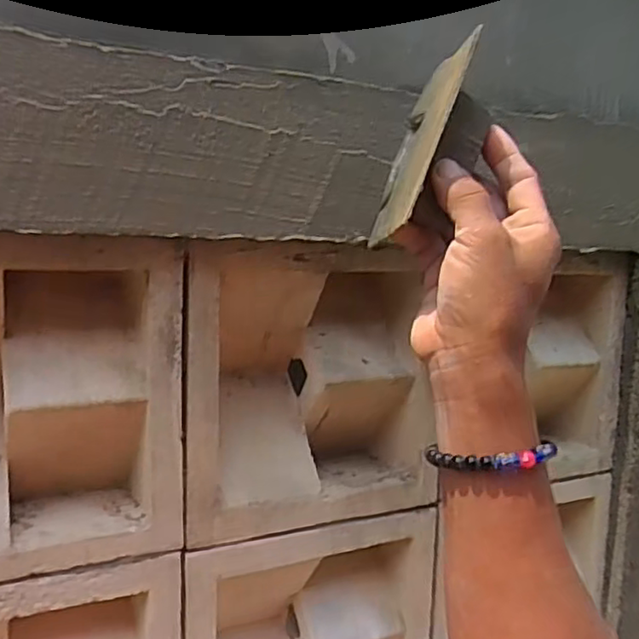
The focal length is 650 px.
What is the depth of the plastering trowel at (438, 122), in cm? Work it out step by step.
Opposite edges: (480, 24), (370, 247)
Real size ≈ 14.0 cm
Apparent size = √((480 − 370)² + (247 − 24)²) = 249 px
Depth = focal length × real size / apparent size = 650 × 14.0 / 249 = 36.5 cm
